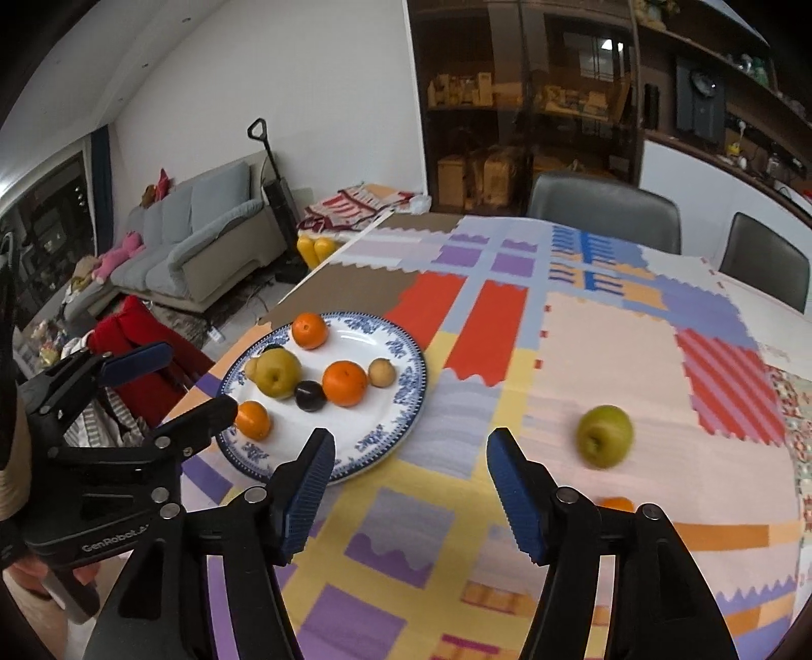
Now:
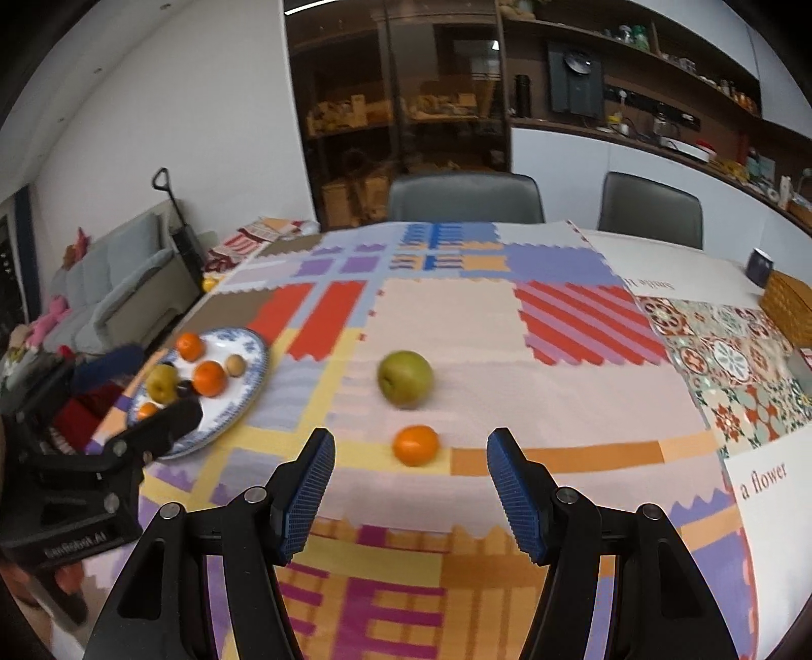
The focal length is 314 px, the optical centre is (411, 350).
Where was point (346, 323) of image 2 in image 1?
[516, 340]
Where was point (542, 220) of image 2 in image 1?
[678, 251]
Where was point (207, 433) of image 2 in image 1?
[348, 466]
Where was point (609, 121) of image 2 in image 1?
[729, 150]
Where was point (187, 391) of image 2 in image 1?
[310, 395]
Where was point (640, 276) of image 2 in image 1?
[767, 341]
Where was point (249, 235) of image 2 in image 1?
[350, 198]
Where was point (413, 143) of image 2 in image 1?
[539, 134]
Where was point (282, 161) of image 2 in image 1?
[392, 128]
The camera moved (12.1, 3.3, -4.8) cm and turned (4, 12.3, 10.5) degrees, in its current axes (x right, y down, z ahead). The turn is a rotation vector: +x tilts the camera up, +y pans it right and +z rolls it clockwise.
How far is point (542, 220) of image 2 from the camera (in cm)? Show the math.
Match in image 1: (678, 251)
Lens distortion: too large to triangulate
Depth by eye ~ 66.0 cm
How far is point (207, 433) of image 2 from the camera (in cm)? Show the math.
Match in image 1: (348, 466)
Lens distortion: too large to triangulate
Depth by eye ~ 25.0 cm
